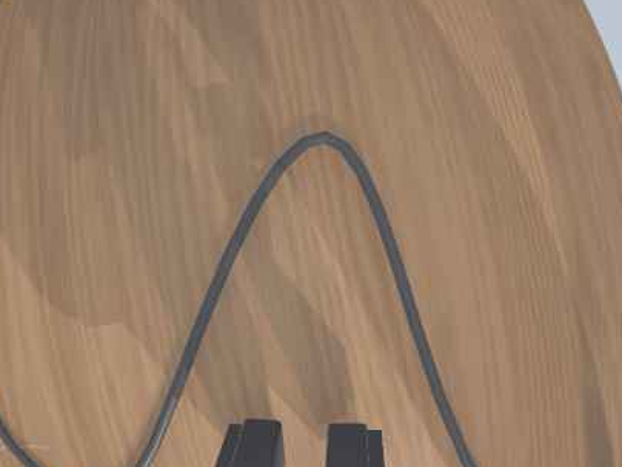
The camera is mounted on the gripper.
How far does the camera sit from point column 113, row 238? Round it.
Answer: Roughly 0.12 m from the viewpoint.
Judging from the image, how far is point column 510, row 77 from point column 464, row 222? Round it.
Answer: Looks like 0.06 m.
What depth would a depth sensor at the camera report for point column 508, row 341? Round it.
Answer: Maybe 0.12 m.
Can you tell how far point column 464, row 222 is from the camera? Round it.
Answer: Close to 0.13 m.
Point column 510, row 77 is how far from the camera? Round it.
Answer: It's about 0.14 m away.
